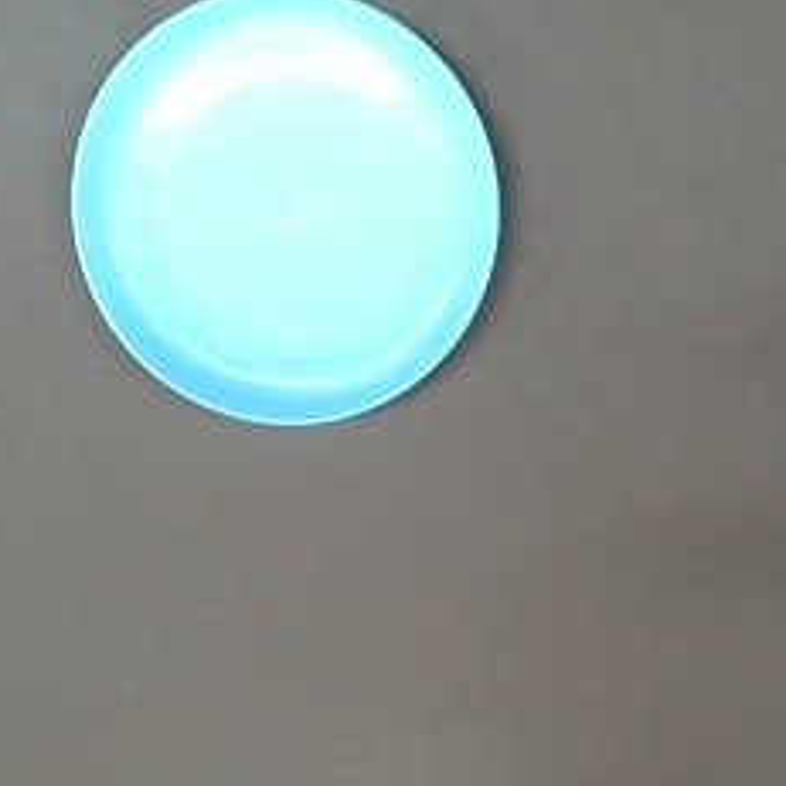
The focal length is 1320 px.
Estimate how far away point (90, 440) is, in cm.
61.2
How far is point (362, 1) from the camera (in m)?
0.562
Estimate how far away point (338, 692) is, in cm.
63.0
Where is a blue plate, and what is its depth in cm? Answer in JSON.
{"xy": [280, 202], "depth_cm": 57.8}
